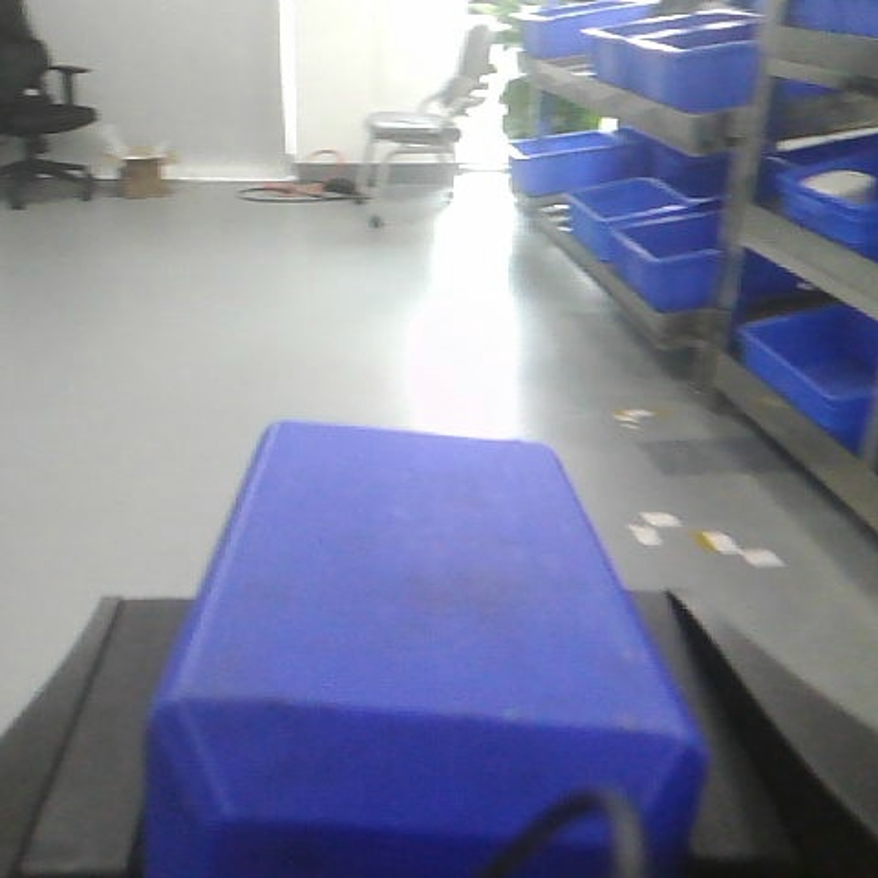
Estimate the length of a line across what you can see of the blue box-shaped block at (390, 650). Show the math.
True span ~ 4.2 cm
Edges: (174, 650), (653, 650)
Span in pixels = 653 - 174 = 479 px
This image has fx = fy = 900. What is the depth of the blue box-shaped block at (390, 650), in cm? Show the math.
Distance from the camera = focal length * true span / span in pixels = 900 * 4.2 / 479 = 7.9 cm
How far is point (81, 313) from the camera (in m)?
2.980
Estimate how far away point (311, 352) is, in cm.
276.4
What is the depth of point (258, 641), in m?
0.078
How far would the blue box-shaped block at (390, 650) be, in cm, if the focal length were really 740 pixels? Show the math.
Distance from the camera = focal length * true span / span in pixels = 740 * 4.2 / 479 = 6.5 cm
